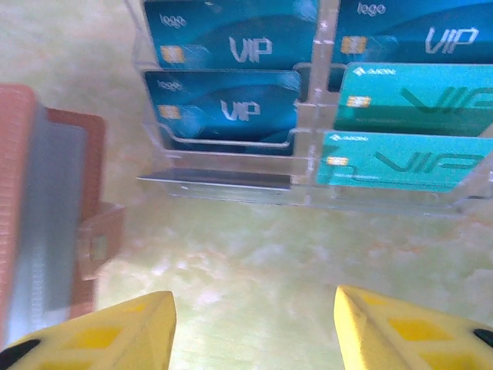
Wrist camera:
<question>I need to know whether the brown card holder @ x=102, y=219 is less than 200 mm from the hand's fingertips.</question>
<answer>yes</answer>
